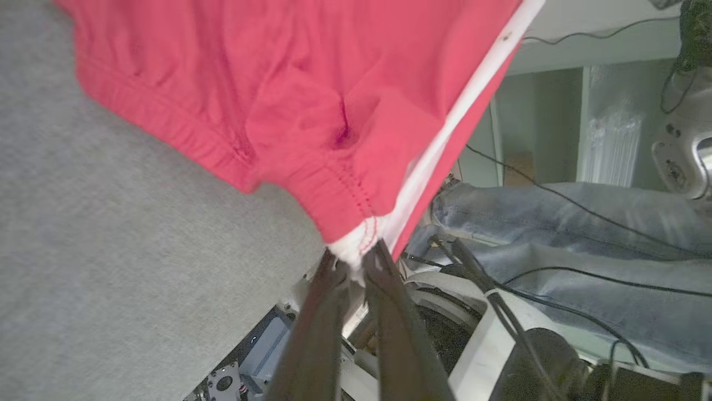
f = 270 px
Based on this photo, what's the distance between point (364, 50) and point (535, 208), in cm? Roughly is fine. around 70 centimetres
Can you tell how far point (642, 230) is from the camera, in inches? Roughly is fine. around 19 inches
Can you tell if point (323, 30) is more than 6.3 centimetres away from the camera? yep
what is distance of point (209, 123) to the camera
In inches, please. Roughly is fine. around 5 inches
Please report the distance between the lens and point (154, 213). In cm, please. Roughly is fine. around 15 centimetres
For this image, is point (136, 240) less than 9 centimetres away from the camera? nope
